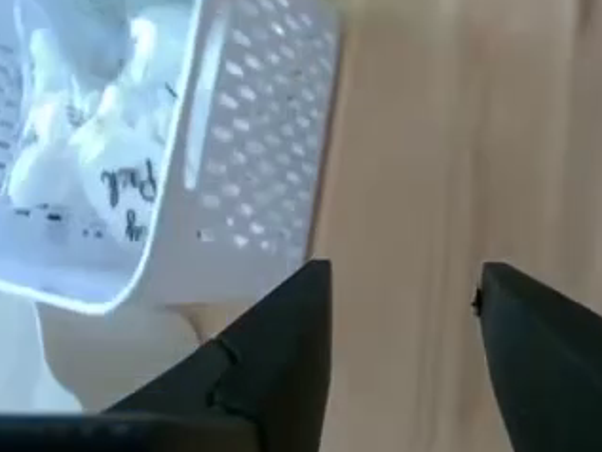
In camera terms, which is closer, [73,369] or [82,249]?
[73,369]

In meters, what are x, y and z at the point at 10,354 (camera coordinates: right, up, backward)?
(-0.154, -0.068, -0.345)

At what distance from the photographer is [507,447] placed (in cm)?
19.0

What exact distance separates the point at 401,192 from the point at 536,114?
57 millimetres

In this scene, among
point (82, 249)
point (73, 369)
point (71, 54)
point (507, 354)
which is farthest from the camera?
point (82, 249)

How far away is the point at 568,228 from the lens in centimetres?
18.9

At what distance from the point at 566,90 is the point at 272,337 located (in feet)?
0.529

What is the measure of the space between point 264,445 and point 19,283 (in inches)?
7.38

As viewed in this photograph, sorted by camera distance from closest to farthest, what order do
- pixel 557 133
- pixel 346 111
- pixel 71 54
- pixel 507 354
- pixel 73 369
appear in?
pixel 507 354, pixel 557 133, pixel 73 369, pixel 346 111, pixel 71 54

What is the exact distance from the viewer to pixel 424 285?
21.8 centimetres

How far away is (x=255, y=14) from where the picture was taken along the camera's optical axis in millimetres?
208

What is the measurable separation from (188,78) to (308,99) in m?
0.067

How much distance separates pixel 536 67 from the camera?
0.204m

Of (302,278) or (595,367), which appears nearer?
(595,367)

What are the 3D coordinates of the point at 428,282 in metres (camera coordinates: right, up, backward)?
(0.045, -0.020, -0.217)

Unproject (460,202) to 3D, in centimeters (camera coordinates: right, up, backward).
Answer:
(5.7, 0.9, -21.4)

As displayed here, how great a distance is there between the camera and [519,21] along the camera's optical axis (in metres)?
0.211

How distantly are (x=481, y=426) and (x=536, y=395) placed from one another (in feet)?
0.415

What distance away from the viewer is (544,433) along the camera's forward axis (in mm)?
79

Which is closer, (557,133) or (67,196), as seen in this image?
(557,133)

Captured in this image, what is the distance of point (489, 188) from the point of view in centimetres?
20.8

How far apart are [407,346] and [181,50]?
0.476 feet

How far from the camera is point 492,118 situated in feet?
0.693
